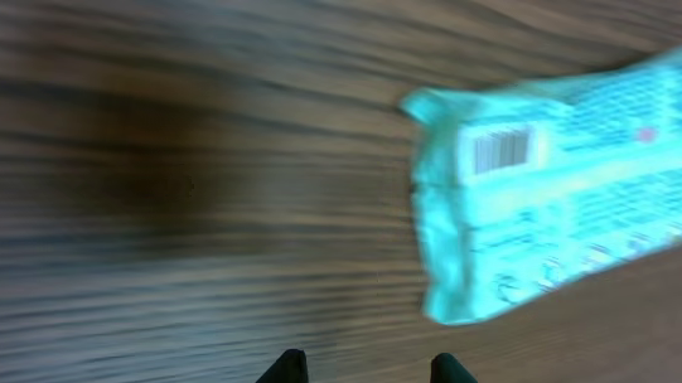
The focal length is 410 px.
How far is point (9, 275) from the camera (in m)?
0.096
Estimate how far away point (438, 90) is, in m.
0.131
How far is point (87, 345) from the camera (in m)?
0.108
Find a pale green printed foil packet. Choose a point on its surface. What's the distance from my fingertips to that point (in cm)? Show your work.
Where the fingertips would meet: at (372, 375), depth ≈ 9.5 cm
Pale green printed foil packet: at (569, 164), depth ≈ 13.5 cm
Forward = object depth − fingertip depth = 13.5 − 9.5 = 4.0 cm
Right of the fingertips ≈ 6.5 cm
Down from the fingertips ≈ -5.5 cm
Distance = √(forward² + right² + down²) = √(4.0² + 6.5² + (-5.5)²) = 9.4 cm
